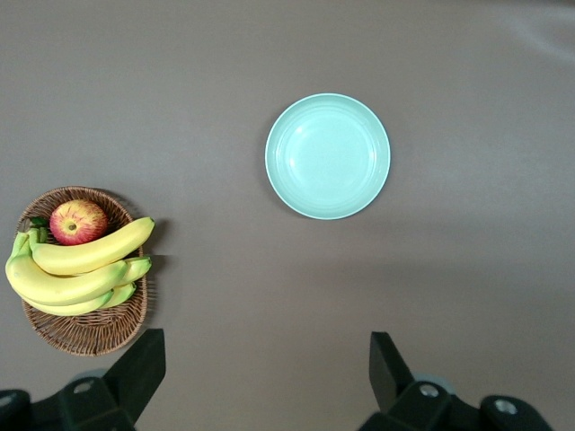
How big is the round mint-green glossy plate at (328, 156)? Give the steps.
Physical size ≈ 19.8 cm
Edges: (327, 93), (327, 219)
Size in pixels = 219 - 93 = 126 px
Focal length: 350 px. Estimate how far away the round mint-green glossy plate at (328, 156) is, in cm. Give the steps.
Depth = focal length * physical size / size in pixels = 350 * 19.8 / 126 = 55.0 cm
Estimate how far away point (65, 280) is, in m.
0.493
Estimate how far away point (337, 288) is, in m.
0.596
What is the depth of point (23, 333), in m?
0.595
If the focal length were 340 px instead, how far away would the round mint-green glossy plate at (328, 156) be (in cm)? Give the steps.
Depth = focal length * physical size / size in pixels = 340 * 19.8 / 126 = 53.4 cm
